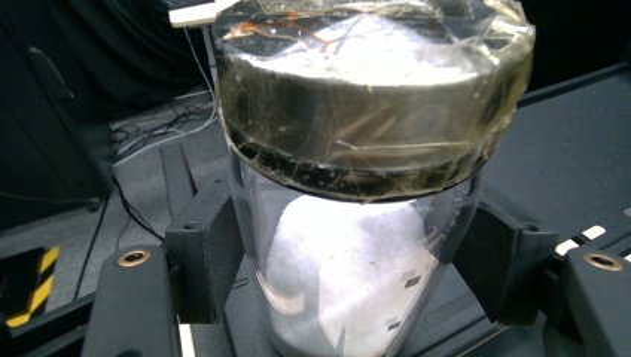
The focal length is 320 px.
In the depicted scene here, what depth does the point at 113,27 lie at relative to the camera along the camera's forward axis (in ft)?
4.984

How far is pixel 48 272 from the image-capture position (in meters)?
1.142

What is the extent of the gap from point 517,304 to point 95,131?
177.2 cm

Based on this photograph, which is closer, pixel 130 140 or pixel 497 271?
pixel 497 271

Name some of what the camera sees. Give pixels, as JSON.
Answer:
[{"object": "jar", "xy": [357, 223]}]

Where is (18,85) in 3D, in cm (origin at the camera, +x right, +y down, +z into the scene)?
(-97.0, -30.5, 104.8)

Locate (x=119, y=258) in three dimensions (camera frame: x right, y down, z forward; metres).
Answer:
(-0.042, 0.017, 0.068)

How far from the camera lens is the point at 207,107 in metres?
1.889

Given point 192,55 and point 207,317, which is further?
point 192,55

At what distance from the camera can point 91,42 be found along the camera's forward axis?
153.9 cm

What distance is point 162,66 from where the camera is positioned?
1.707 meters

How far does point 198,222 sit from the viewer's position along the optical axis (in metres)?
0.075

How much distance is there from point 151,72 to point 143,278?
190.6cm

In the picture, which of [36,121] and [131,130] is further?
[131,130]

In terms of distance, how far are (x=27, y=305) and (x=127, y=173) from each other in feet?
2.134

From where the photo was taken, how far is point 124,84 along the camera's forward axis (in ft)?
5.568

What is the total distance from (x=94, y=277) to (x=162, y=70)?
3.603ft

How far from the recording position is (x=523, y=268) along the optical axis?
7.4 cm
